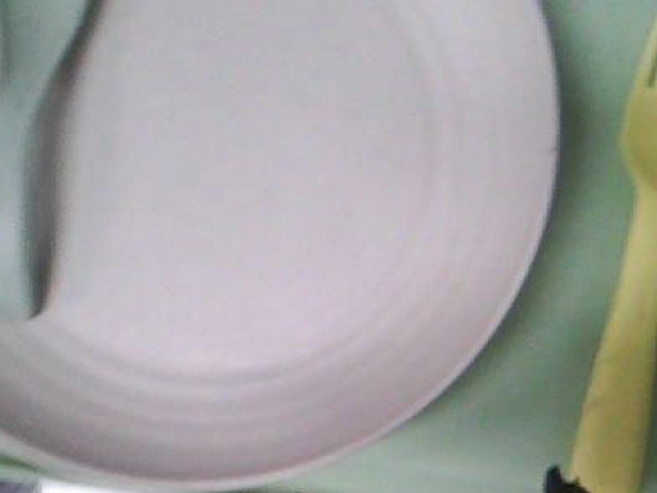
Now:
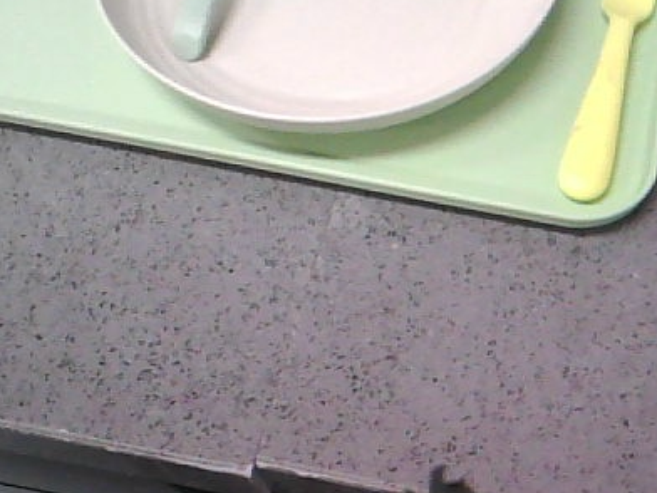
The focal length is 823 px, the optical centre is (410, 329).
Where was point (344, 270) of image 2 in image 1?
out of view
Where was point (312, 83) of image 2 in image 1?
[206, 332]
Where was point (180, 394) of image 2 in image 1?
out of view
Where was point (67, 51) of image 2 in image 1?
out of view
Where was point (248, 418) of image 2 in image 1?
out of view
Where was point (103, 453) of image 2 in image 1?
out of view
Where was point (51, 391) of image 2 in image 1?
out of view
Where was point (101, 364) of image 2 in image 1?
out of view
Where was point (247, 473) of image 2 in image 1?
out of view
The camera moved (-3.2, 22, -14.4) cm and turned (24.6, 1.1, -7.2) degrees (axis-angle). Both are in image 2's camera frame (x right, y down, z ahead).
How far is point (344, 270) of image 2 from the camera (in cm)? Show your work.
Same point in image 1: out of view, so can't triangulate
Depth by eye ≈ 34.7 cm
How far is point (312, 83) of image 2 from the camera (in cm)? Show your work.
Same point in image 1: (206, 332)
Lens distortion: small
Corrected for the turn = (206, 332) rotated by (-24.6, -1.1, 7.2) degrees = (146, 678)
Parallax in y = 678 − 83 = 595 px
Pixels from centre = 678 − 329 = 349 px
Depth = (focal length × move down − pixels from centre × move ahead) ÷ parallax = (823 × 22 − 349 × (-14.4)) ÷ 595 = (18106 − (-5025.6)) ÷ 595 = 23131.6 ÷ 595 = 38.9 cm
